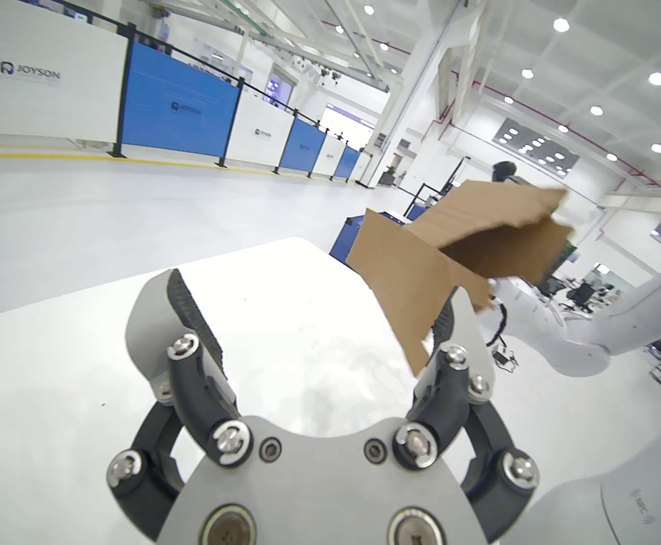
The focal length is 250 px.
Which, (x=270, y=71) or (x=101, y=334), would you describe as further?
(x=270, y=71)

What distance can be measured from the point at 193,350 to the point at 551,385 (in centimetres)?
354.7

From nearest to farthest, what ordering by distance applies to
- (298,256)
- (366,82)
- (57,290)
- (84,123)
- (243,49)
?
(298,256) < (57,290) < (84,123) < (243,49) < (366,82)

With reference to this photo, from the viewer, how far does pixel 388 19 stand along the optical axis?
16.178ft

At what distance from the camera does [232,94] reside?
2.955 m

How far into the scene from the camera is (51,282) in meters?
1.057

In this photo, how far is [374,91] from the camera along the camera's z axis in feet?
19.361

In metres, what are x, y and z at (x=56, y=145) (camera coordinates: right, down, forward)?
(-2.435, -1.224, 2.049)

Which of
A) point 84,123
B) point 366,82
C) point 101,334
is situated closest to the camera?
point 101,334

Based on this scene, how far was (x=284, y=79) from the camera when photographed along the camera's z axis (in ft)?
17.807

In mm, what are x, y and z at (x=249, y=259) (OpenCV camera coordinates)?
(-183, -49, 628)

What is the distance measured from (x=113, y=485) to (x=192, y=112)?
3609 millimetres

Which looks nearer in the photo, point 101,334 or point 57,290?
point 101,334

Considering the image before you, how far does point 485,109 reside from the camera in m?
6.026

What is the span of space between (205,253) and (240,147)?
8.251 ft

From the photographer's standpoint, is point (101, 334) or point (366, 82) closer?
point (101, 334)

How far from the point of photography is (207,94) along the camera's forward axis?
272.2 cm

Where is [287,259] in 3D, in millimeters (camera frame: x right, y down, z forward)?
(-98, -55, 717)

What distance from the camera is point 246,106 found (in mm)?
3187

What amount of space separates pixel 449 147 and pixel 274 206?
5895 millimetres

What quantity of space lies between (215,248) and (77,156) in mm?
1670

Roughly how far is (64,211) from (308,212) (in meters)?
2.543

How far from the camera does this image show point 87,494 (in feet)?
0.632
